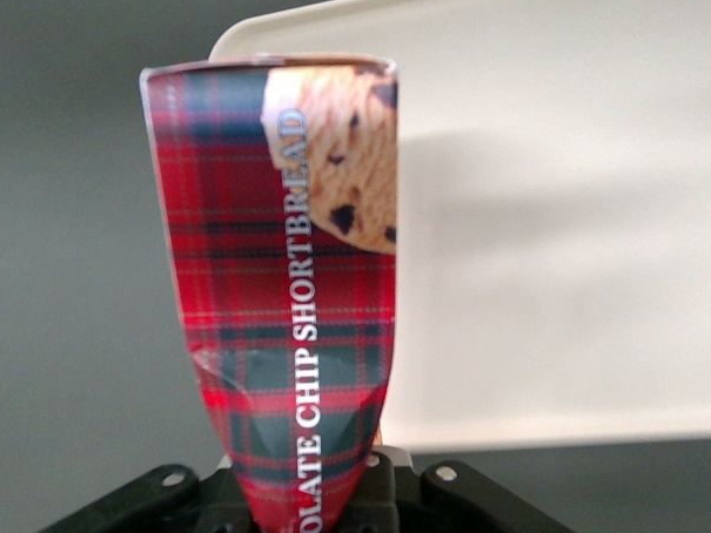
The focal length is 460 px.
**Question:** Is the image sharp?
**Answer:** No, slightly soft and grainy

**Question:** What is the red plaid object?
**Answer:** A shortbread package

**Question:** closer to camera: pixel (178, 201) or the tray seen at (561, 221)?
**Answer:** pixel (178, 201)

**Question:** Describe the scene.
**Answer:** A red tartan package of chocolate chip shortbread is at the black gripper at the bottom of the view. Behind it is a cream-coloured tray with rounded corners on a plain grey surface.

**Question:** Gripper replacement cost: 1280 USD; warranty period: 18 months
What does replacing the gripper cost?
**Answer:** Replacing the gripper costs 1280 USD.

